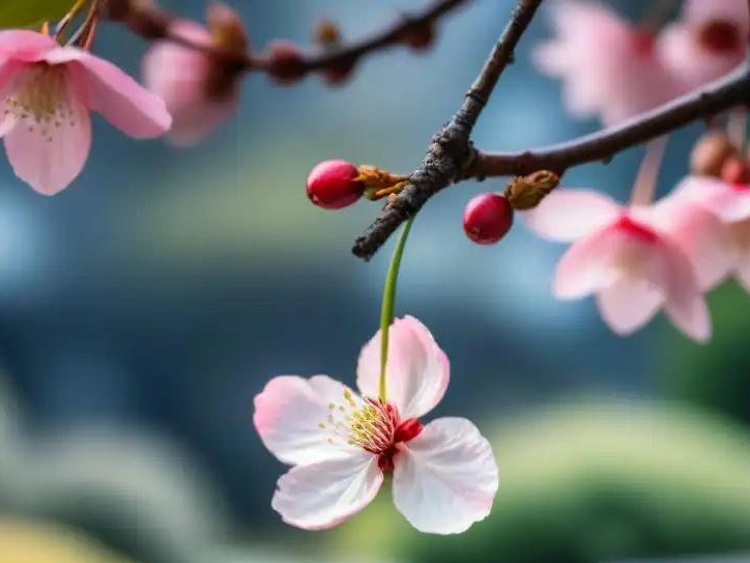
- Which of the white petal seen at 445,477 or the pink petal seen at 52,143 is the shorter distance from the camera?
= white petal
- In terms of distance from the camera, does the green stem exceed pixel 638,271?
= Nope
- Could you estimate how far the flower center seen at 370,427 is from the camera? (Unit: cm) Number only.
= 22.8
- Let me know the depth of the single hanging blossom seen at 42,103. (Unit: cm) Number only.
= 25.2
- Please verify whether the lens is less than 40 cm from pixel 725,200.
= Yep
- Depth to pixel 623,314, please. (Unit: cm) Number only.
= 30.3
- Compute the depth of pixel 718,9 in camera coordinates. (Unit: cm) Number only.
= 33.7
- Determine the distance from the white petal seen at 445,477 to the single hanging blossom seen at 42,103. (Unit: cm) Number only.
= 8.6
